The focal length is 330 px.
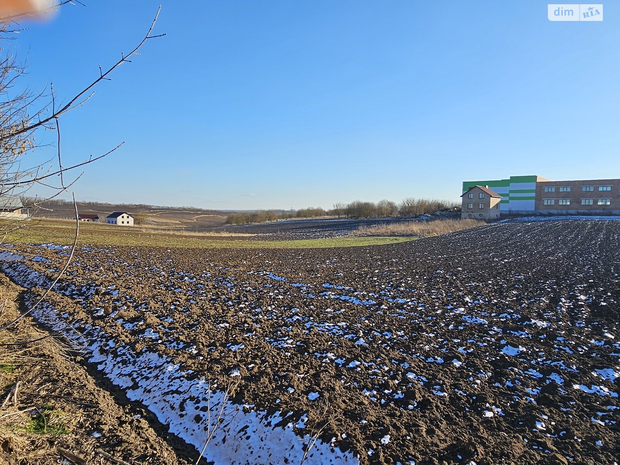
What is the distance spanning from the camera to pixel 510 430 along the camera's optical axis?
12.7ft

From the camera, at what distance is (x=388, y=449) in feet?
11.4

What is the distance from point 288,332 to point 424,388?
2828mm

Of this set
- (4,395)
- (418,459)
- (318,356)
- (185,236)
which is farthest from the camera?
(185,236)

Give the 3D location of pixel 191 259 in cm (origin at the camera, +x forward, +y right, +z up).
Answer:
(1581, -571, -128)

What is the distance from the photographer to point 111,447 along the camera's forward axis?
11.5 ft

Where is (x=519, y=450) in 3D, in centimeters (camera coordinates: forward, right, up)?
(354, 226, -235)

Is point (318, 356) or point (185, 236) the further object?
point (185, 236)

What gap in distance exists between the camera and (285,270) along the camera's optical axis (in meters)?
13.8

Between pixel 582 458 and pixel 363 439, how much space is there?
2.28 meters

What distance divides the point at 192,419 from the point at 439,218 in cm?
6609

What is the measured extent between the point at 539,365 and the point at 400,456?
3.52m

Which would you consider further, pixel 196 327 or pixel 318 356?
pixel 196 327

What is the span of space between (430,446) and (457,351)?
9.00ft

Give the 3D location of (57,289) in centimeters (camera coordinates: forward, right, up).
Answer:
(911, -703, -159)

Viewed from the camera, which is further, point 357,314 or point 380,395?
point 357,314

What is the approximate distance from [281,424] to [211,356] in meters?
2.08

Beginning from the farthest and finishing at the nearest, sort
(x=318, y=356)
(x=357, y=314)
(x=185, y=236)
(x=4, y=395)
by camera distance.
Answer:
(x=185, y=236) > (x=357, y=314) > (x=318, y=356) > (x=4, y=395)

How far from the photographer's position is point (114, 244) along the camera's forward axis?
2061 cm

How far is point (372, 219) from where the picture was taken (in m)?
75.4

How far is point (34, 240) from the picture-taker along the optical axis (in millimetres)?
18844

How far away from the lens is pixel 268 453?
3.56m

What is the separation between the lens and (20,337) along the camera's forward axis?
3951mm
